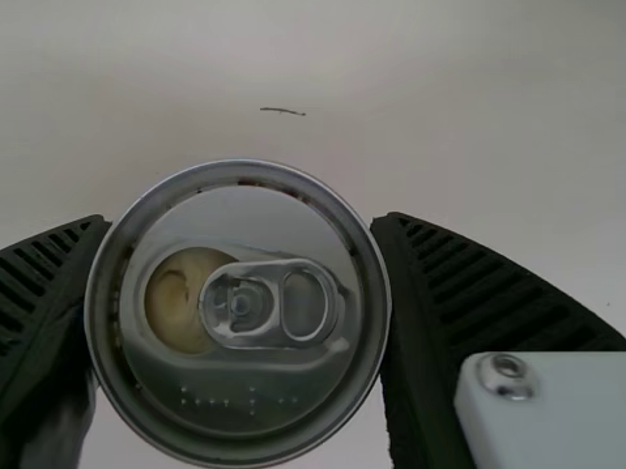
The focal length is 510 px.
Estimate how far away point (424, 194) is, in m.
0.252
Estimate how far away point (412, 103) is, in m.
0.262
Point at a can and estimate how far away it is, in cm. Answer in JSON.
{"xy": [238, 299], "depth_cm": 9.9}
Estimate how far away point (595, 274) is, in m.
0.248
